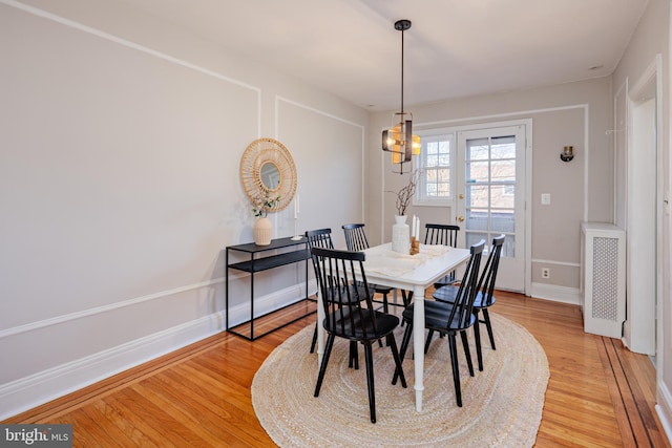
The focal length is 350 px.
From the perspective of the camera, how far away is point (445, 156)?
4836mm

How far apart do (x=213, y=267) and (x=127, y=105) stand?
1.43m

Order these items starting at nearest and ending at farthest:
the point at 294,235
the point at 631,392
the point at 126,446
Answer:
the point at 126,446
the point at 631,392
the point at 294,235

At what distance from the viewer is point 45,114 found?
2.10 m

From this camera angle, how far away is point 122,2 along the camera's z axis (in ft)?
7.89

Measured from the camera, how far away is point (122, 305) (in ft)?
8.19

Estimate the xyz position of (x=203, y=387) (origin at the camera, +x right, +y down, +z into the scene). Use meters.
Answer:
(-0.86, 1.06, 2.27)

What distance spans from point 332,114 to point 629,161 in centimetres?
309

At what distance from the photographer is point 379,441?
176 centimetres

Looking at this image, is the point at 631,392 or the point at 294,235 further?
the point at 294,235

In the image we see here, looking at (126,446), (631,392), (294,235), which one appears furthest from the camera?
(294,235)

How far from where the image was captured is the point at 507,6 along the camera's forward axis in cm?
243

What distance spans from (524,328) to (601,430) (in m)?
1.45

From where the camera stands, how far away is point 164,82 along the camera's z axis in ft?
8.85

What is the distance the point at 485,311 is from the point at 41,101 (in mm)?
3270

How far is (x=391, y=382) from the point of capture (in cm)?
231

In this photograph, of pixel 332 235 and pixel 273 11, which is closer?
pixel 273 11

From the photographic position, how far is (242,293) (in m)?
3.39

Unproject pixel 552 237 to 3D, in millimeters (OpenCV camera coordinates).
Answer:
(2576, 162, 4184)

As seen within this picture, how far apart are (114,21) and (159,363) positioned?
242cm

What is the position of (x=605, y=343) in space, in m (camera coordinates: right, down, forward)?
(2.24, 1.00, 2.93)

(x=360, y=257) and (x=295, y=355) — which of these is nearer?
(x=360, y=257)

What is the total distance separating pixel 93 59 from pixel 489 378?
11.0 ft
